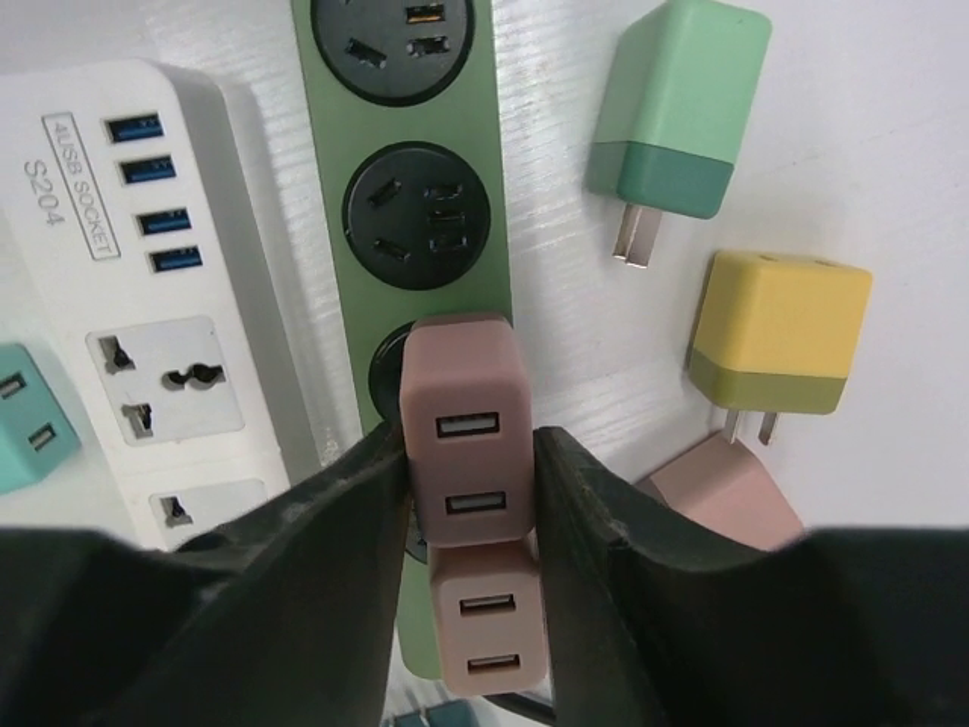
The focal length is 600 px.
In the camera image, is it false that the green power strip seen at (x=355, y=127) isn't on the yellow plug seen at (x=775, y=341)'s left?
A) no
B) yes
B
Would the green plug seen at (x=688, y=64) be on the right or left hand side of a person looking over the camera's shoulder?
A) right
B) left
A
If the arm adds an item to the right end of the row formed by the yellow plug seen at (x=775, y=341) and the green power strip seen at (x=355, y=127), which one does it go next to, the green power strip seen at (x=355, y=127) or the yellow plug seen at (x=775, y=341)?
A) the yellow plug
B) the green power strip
A
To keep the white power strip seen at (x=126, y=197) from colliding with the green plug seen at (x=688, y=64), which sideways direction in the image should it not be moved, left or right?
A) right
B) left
A
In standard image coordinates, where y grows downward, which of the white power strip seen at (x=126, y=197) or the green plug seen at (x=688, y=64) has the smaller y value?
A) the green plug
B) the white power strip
A
